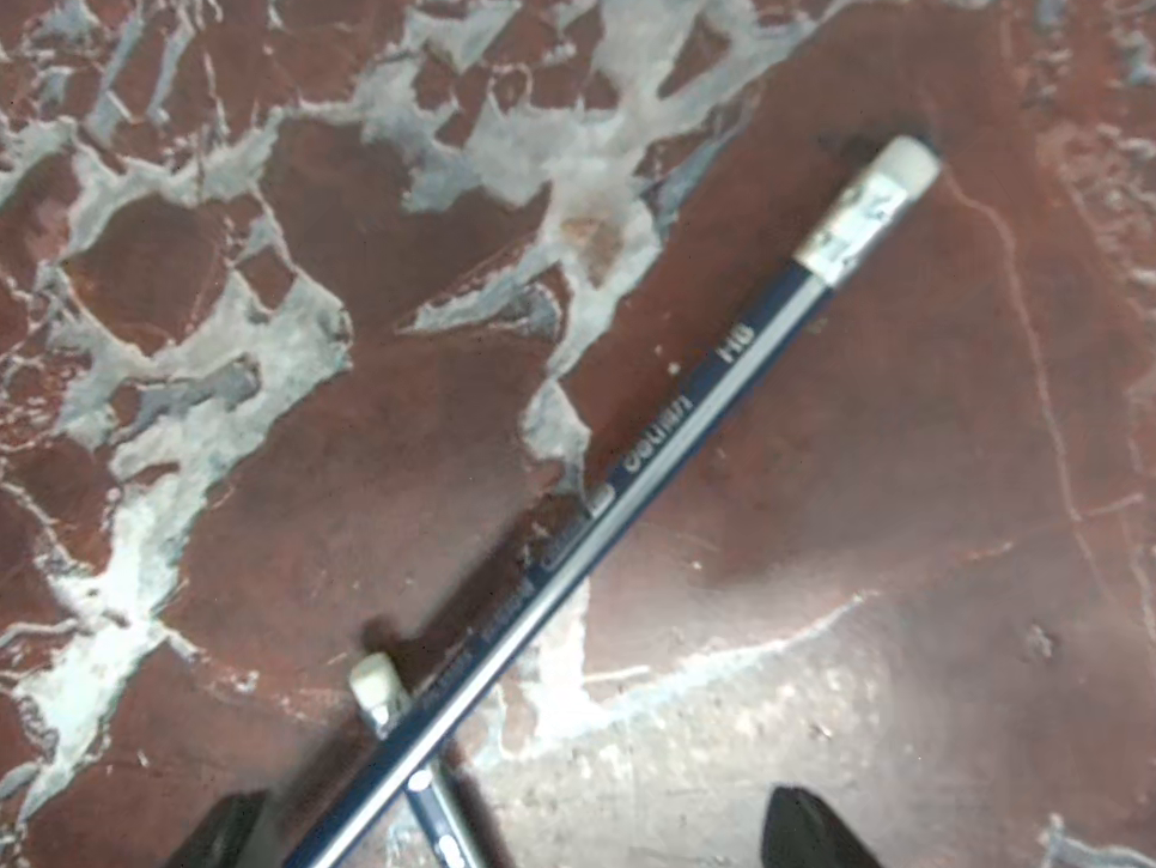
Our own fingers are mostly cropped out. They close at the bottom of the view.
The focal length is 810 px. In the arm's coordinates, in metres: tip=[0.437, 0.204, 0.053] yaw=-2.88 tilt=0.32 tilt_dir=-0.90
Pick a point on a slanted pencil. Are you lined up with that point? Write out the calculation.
Slanted pencil: at (640, 463)
Where the gripper would land: (548, 674)
Offset right in the picture: about 0.014 m
Offset up in the picture: about 0.036 m
Picture right, in the arm's axes = (cos(yaw), sin(yaw)) = (cos(-2.88), sin(-2.88)) = (-0.966, -0.259)
Picture up, in the arm's axes = (-sin(yaw), cos(yaw)) = (0.259, -0.966)
Move = offset right * picture right + offset up * picture up = 0.014 * (-0.966, -0.259) + 0.036 * (0.259, -0.966) = (-0.004, -0.038) m
New position = tip + move = (0.437, 0.204) + (-0.004, -0.038) = (0.433, 0.166) m
Length of the move = sqrt((-0.004)^2 + (-0.038)^2) = 0.038 m
Lined up (within 0.02 m)? 0.038 >= 0.02, so no
